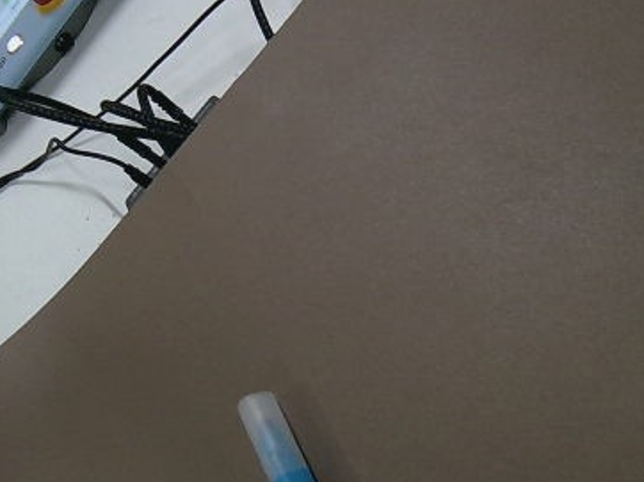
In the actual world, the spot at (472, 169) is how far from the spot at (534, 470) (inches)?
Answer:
4.6 in.
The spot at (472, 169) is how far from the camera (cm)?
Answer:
32.0 cm.
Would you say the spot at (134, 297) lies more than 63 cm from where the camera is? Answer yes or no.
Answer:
No.
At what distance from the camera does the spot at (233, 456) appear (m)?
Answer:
0.320 m.
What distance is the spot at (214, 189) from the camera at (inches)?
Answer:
15.0 in.
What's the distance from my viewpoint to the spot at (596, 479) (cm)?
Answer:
25.6 cm.
